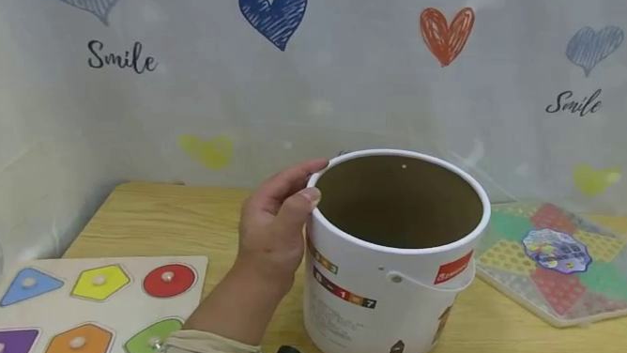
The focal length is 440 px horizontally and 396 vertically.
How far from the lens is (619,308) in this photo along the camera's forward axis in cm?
53.2

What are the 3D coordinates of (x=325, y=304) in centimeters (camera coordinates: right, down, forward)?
(1.2, 14.3, 44.4)

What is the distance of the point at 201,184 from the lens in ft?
2.474

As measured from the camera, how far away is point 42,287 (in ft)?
1.912

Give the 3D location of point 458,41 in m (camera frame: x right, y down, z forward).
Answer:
(0.184, -0.190, 0.558)

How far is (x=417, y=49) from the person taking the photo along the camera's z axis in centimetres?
56.6

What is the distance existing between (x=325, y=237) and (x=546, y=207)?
1.655 feet

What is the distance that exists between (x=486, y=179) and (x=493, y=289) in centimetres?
21.3

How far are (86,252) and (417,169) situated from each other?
0.456 m

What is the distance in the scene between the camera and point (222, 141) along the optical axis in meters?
0.705

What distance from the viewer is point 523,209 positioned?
70.1 cm

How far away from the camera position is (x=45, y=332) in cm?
52.4

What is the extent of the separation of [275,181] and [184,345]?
0.581ft

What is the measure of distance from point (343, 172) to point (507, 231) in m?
0.303

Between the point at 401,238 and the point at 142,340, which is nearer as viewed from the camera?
the point at 142,340

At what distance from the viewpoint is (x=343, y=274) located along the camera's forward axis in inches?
15.59

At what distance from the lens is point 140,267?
1.991ft

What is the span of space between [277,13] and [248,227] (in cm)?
29.8

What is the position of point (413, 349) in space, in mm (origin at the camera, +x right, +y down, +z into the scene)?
(108, 210, 460)
